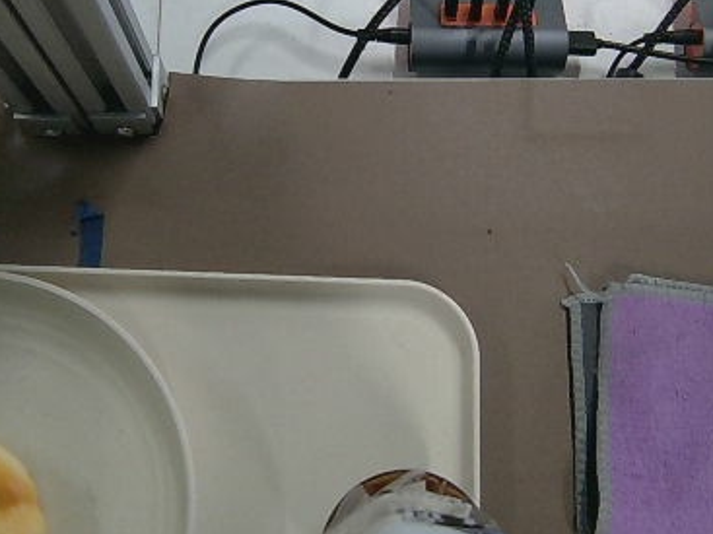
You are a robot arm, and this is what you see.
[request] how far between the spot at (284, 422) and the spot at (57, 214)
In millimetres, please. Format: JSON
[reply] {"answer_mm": 143}
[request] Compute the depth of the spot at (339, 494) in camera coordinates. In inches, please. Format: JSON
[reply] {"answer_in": 15.4}
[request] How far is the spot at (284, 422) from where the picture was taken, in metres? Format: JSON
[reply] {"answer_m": 0.398}
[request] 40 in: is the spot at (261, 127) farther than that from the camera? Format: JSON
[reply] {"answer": false}
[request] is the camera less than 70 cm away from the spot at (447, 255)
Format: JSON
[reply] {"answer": true}
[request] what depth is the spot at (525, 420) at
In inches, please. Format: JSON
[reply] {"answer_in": 15.9}
